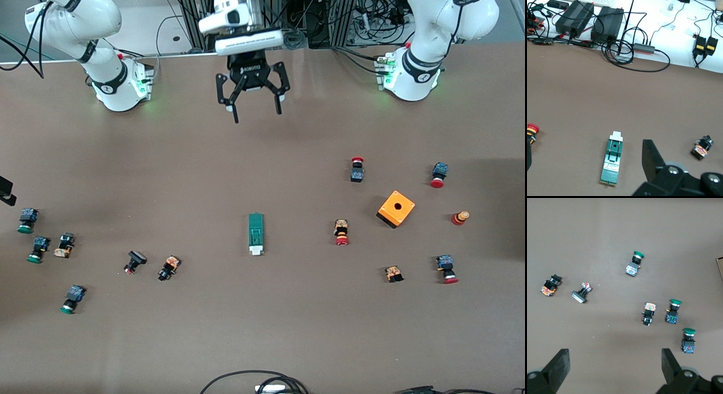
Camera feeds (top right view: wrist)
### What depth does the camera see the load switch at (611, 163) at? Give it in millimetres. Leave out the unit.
514

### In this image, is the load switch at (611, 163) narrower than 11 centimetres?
Yes.

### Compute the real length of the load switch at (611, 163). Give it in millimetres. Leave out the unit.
143

